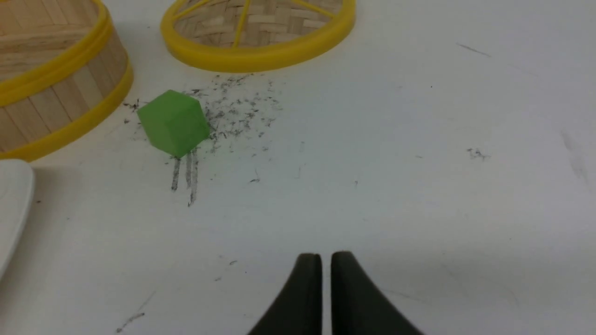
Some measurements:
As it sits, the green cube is 3cm tall.
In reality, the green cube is 5cm wide.
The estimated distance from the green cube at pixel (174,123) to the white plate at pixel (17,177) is 11cm.
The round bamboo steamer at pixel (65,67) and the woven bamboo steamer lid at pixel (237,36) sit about 16cm from each other.
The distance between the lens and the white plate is 29cm.
